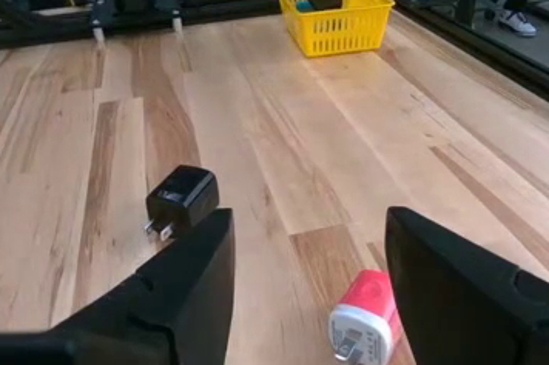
Would the tool's pointing direction hit within 40 mm of the red-and-white plug @ (363, 322)?
[A] Yes
[B] No

[B] No

Along the line the hand is pointing, how far ahead of the fingertips does the black adapter @ (179, 197) lie?
[A] 130 mm
[B] 184 mm

[B] 184 mm

The black adapter @ (179, 197) left of the gripper?
[A] No
[B] Yes

[B] Yes

Along the approach axis, how far is the red-and-white plug @ (363, 322) ahead of the jaws?
[A] 41 mm
[B] 83 mm

[B] 83 mm

